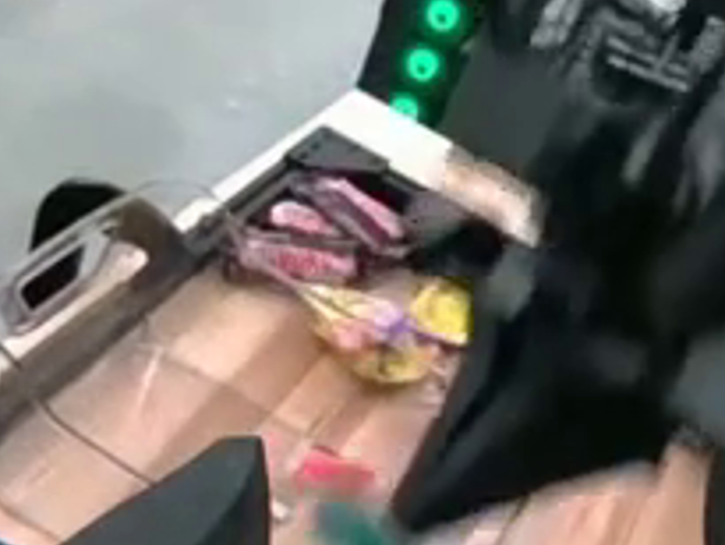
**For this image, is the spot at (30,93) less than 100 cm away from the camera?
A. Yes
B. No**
B

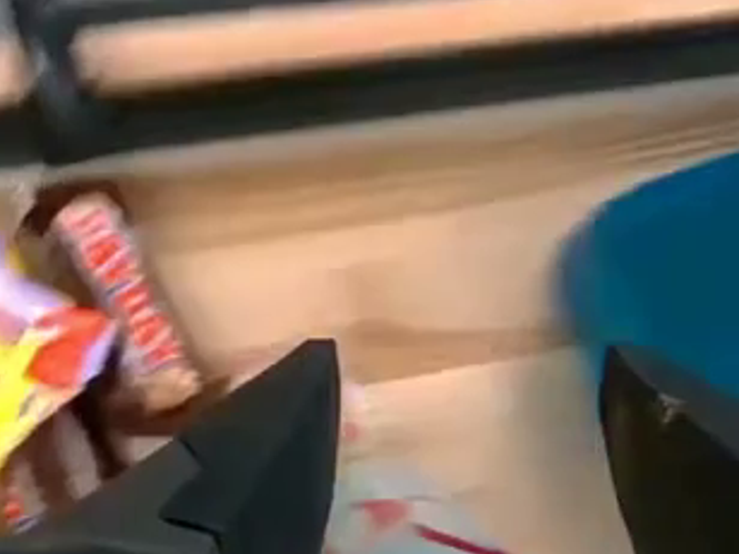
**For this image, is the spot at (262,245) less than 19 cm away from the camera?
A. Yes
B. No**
B

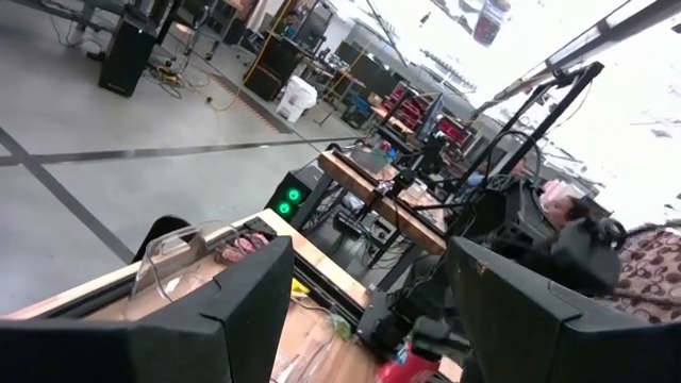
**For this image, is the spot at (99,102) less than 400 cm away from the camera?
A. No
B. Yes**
B

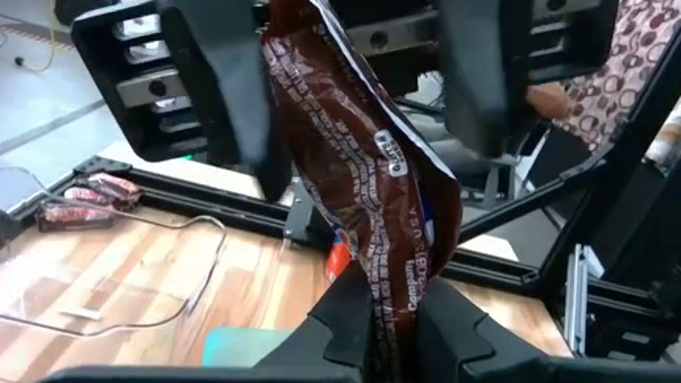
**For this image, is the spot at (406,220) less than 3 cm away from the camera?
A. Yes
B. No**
B

